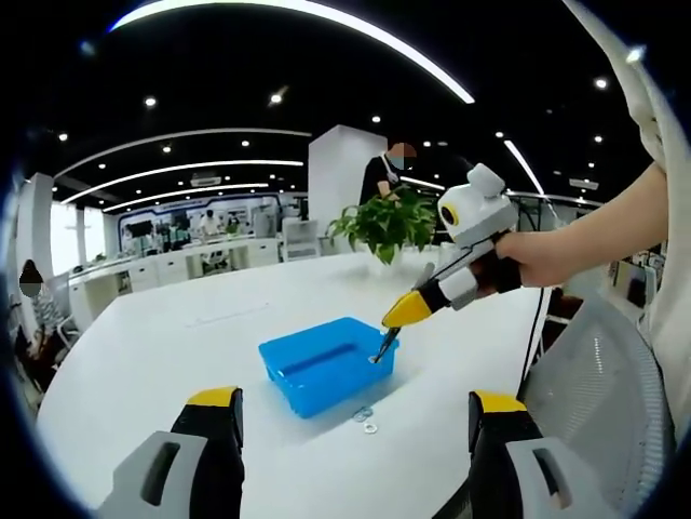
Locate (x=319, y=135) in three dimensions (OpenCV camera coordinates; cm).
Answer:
(-66.0, -245.7, 323.8)

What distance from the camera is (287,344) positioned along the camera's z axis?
1.038ft

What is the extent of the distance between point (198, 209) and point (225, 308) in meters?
5.228

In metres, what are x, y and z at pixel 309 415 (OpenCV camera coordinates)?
(-0.057, 0.158, 0.231)

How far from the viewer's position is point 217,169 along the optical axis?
4.076 meters

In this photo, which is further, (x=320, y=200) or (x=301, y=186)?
(x=301, y=186)

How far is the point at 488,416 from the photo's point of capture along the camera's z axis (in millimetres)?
70

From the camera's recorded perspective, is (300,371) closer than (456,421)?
No

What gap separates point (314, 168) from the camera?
3.363 metres

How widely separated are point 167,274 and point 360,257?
2.179m

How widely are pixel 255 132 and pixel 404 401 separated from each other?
4.120 meters

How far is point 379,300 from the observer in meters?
0.616

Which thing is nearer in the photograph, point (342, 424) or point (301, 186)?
point (342, 424)

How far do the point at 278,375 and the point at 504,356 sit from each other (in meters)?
0.361

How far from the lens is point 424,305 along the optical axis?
0.206 meters

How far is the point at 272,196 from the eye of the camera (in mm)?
4902

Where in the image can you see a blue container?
(323,374)

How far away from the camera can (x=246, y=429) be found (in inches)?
7.84

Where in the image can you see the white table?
(163,357)
